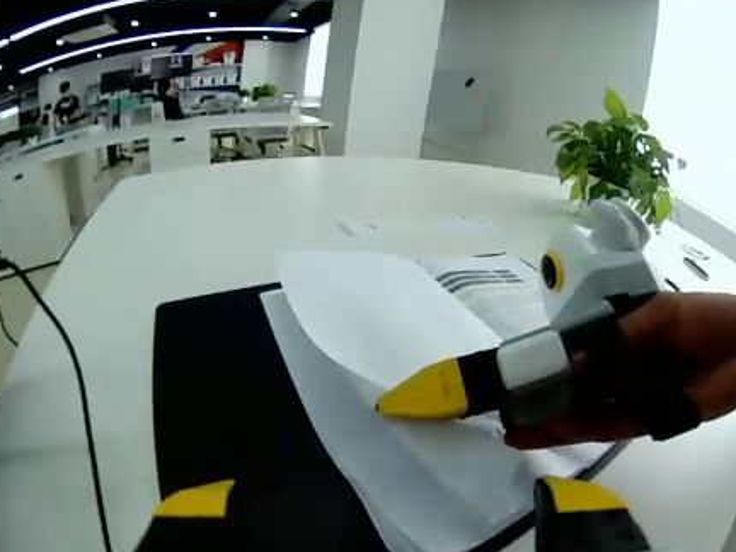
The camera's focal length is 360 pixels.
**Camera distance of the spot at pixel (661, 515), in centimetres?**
About 15.2 cm

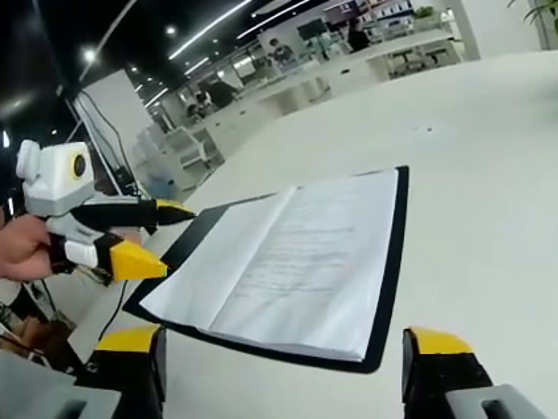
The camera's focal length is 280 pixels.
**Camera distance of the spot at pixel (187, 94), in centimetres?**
About 470.0 cm

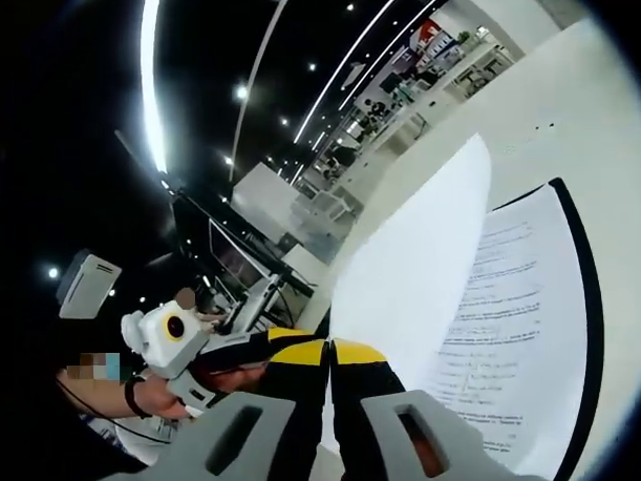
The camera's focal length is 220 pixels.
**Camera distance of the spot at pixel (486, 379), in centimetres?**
About 10.7 cm

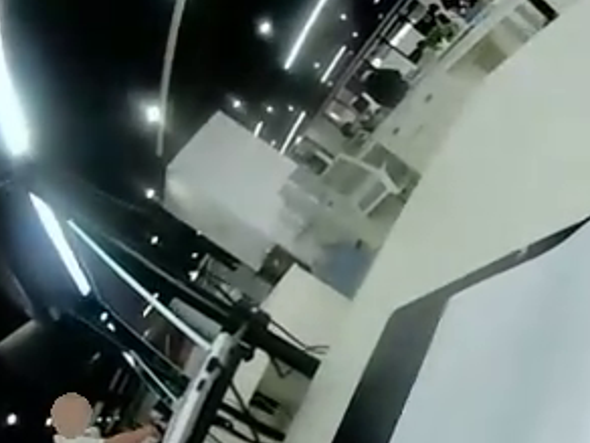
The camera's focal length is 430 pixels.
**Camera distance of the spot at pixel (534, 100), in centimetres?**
About 47.2 cm

